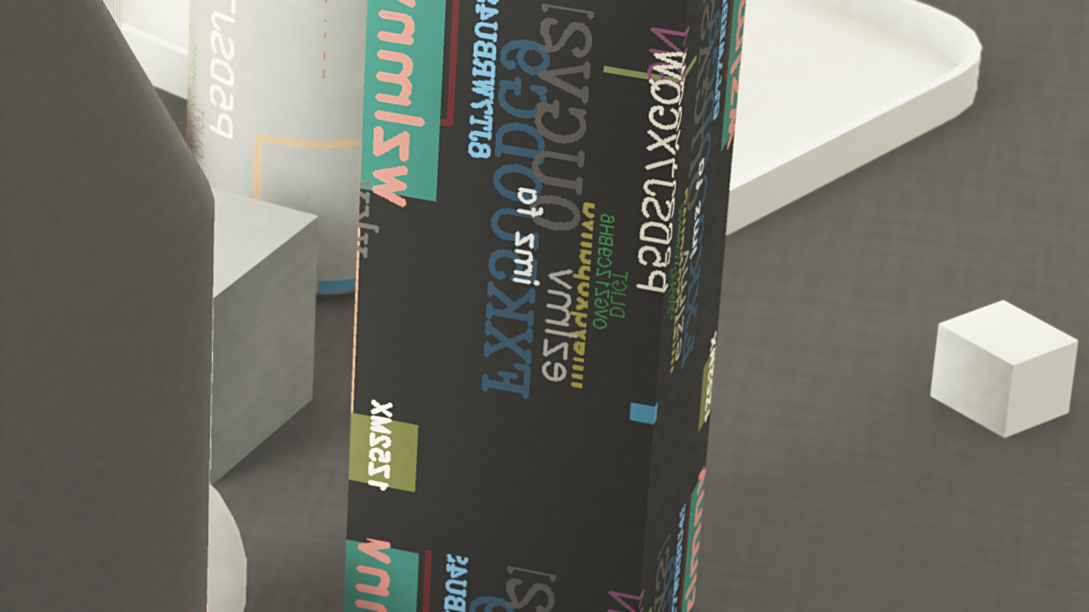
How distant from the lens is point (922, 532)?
3.370 feet

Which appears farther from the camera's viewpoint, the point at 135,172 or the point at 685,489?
the point at 685,489

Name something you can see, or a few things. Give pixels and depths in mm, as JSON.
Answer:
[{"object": "block", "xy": [1004, 368], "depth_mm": 1068}]

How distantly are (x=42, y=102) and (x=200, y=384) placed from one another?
0.062 m

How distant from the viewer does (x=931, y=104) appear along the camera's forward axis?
1250 mm

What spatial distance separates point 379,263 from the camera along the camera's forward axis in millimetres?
894

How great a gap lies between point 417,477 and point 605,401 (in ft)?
0.173

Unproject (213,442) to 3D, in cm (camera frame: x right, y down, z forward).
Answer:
(-8.7, 3.6, 102.3)

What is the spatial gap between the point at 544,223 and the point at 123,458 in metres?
0.258

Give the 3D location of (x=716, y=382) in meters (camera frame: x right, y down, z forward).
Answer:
(0.048, 0.021, 1.095)

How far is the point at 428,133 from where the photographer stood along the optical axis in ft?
2.873

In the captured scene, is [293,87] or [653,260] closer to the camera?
[653,260]

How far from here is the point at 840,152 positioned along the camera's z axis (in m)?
1.215

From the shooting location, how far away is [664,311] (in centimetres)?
88.1

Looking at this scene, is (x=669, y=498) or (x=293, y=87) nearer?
(x=669, y=498)

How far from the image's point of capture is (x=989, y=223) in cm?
119.6

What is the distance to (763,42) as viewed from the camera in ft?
4.273

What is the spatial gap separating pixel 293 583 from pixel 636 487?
12.4 centimetres
